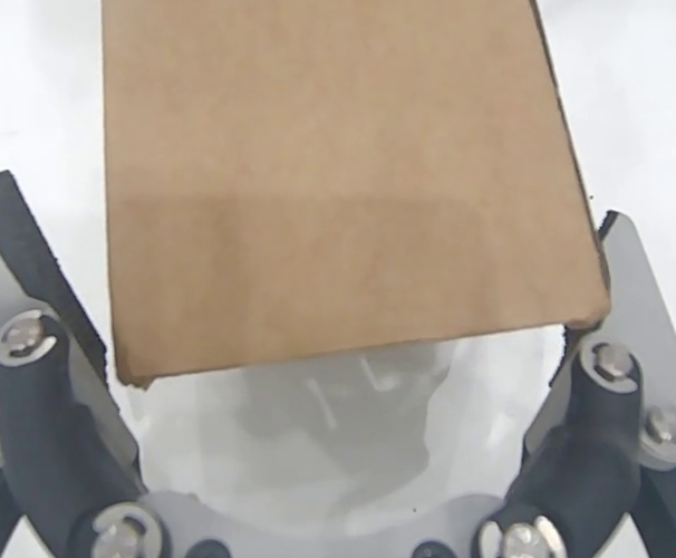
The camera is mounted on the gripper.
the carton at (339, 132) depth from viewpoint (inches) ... 3.6
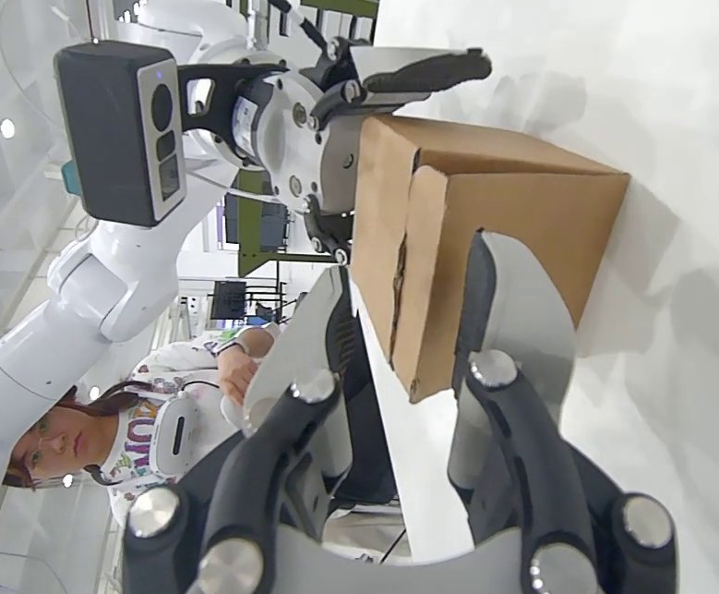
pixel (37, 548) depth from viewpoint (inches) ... 172.3
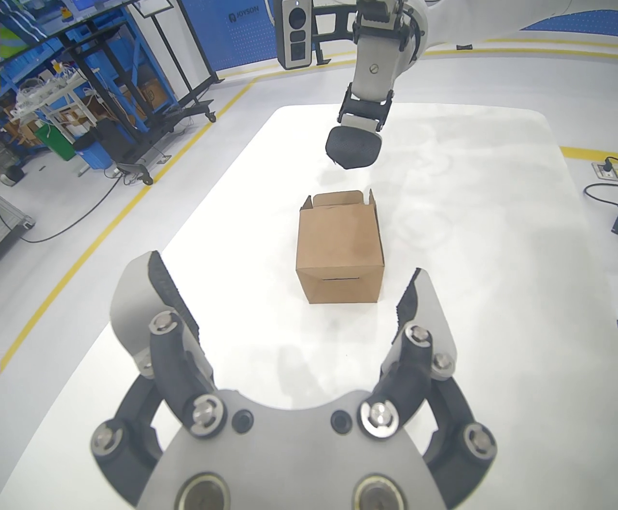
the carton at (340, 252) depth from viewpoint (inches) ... 8.8
